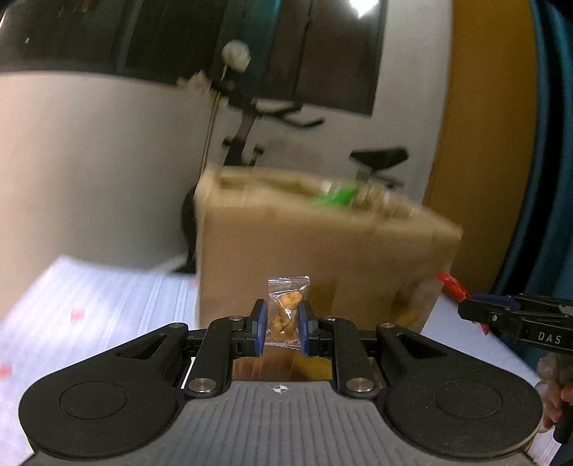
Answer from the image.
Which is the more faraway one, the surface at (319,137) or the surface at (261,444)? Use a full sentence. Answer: Of the surface at (319,137) and the surface at (261,444), the one with the larger depth is the surface at (319,137).
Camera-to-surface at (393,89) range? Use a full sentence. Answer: The surface at (393,89) has a depth from the camera of 109.9 cm.
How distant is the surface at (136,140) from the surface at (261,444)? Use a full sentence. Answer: In the real scene, the surface at (261,444) and the surface at (136,140) are separated by 131.7 cm, point to point.
